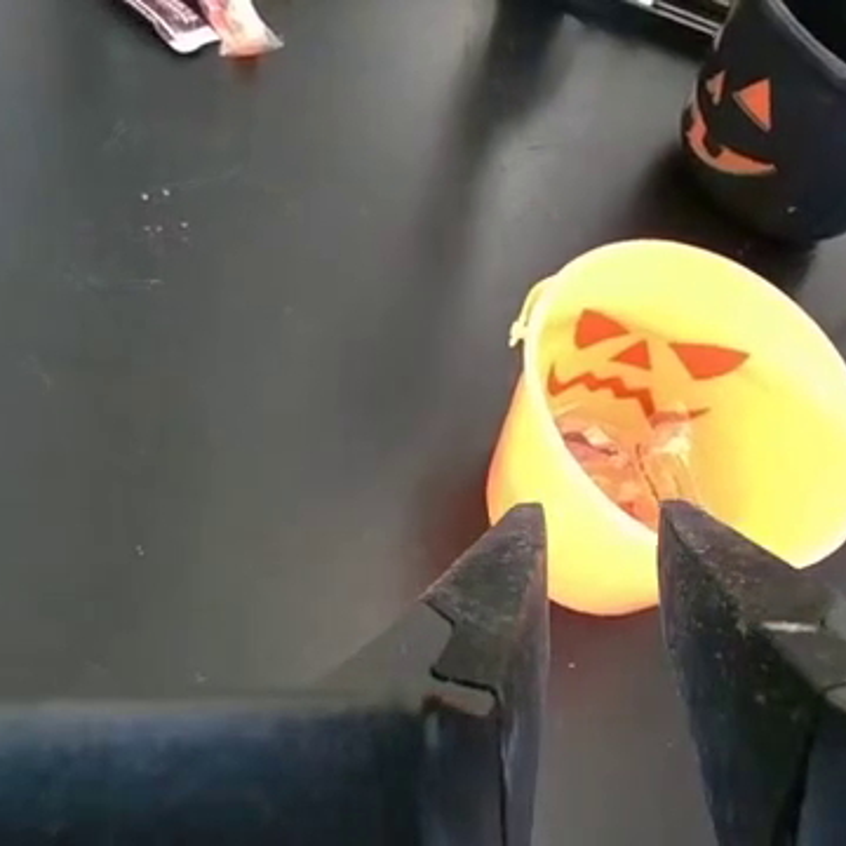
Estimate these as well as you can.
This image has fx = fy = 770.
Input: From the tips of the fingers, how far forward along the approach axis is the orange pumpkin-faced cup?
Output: Around 254 millimetres.
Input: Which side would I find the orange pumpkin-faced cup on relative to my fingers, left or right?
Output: Right.
